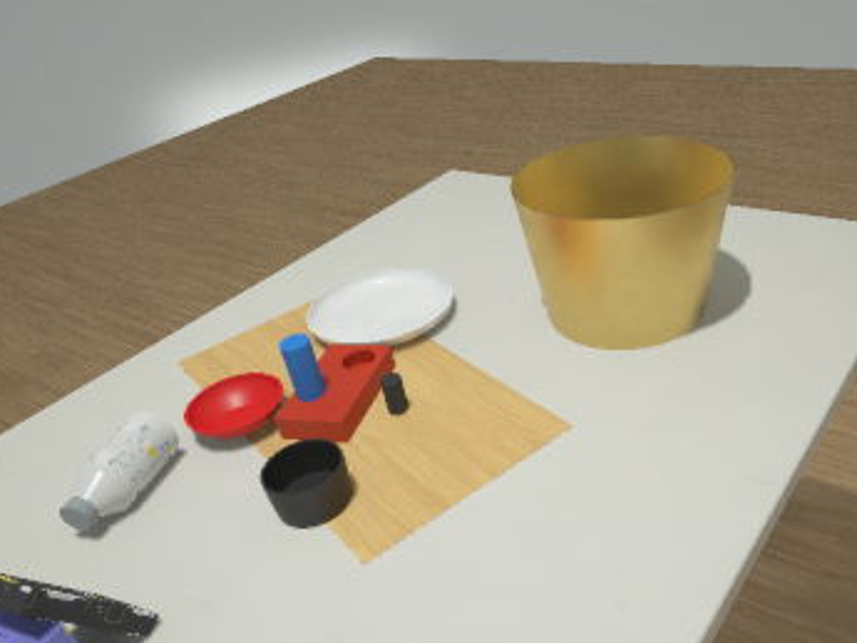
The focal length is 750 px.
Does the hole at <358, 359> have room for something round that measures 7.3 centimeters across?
no
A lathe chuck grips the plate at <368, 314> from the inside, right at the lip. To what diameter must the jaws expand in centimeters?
around 18.0 centimeters
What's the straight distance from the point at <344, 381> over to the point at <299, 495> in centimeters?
around 18.6 centimeters
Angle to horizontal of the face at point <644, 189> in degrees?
around 81 deg
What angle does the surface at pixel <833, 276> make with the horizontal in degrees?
around 0 deg
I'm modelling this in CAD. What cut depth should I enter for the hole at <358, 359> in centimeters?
around 1.7 centimeters
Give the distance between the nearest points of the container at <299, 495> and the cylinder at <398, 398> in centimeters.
around 9.2 centimeters
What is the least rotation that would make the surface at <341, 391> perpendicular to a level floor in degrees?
around 89 deg
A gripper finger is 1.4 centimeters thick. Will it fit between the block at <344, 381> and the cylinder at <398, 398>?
yes
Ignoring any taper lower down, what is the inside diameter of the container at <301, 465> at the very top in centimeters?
around 7.0 centimeters
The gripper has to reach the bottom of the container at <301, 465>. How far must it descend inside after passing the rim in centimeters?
around 3.7 centimeters
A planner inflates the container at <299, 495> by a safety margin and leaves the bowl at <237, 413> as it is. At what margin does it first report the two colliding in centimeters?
around 8.1 centimeters
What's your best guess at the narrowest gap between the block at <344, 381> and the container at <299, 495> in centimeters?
around 4.3 centimeters
